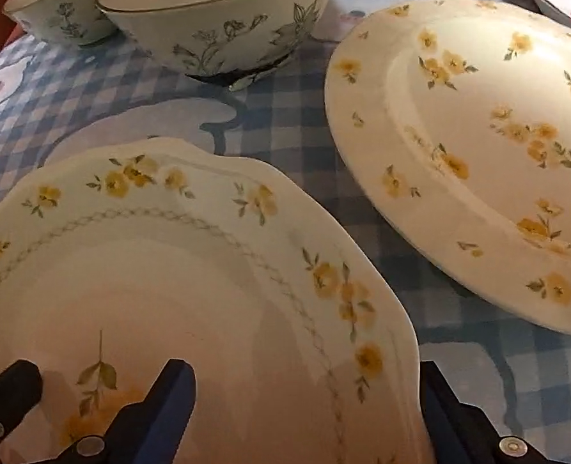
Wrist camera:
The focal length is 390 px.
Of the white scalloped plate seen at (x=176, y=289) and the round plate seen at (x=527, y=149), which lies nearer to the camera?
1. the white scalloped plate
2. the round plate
1
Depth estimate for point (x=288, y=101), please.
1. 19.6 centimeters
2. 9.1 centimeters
1
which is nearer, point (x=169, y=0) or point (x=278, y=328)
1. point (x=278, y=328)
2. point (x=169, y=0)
1
